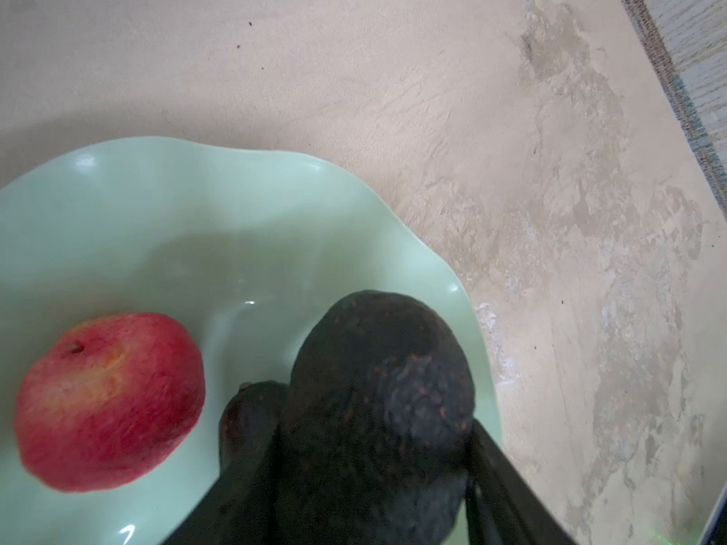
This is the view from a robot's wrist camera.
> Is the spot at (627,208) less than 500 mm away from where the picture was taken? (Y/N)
Y.
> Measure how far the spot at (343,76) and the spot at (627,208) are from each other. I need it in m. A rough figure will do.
0.27
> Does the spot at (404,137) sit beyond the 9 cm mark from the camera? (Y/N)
Y.
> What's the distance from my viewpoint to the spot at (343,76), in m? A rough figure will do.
0.19
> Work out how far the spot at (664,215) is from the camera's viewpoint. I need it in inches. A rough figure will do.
11
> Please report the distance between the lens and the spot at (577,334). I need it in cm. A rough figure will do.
24
